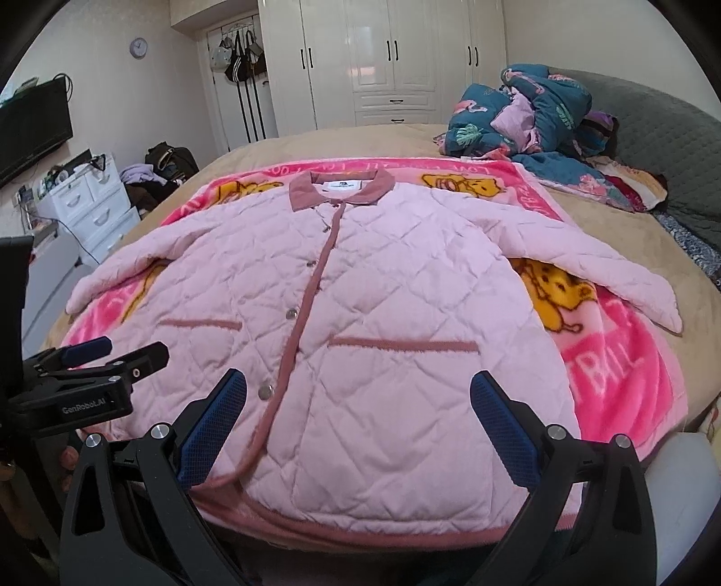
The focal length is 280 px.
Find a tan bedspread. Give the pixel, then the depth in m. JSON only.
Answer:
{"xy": [586, 211], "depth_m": 0.536}

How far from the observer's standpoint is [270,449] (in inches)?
7.42

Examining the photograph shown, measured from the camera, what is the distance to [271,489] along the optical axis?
0.544 feet

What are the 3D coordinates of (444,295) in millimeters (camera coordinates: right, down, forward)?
(96, -1, 298)

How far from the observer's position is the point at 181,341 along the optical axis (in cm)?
27.0

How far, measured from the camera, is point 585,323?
0.250 m

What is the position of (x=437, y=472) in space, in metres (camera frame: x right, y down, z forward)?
(0.055, 0.123, 0.160)

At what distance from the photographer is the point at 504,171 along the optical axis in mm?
714

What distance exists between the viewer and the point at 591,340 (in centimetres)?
22.6

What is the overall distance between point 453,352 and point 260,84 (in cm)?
350.7

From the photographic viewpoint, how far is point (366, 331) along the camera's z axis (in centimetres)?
27.2

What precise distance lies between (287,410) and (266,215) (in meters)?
0.420

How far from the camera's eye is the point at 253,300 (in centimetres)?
32.4

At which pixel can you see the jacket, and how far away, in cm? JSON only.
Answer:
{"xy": [383, 307], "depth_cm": 29.7}

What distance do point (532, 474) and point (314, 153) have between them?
47.86 inches

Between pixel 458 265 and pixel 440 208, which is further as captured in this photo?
pixel 440 208

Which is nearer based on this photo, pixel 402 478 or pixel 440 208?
pixel 402 478

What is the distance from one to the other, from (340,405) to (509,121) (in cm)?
110.5

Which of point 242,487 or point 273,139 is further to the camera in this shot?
point 273,139
